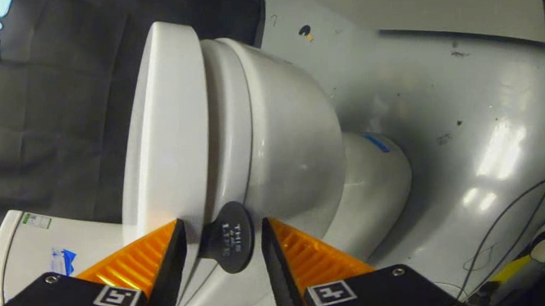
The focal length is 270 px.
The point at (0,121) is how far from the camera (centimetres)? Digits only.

64.5

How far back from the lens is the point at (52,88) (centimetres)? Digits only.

70.5

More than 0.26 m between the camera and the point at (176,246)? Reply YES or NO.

NO

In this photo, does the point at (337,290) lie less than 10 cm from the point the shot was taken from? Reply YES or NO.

YES

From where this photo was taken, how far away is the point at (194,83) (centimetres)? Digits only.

13.8

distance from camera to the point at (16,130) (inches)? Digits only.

27.3

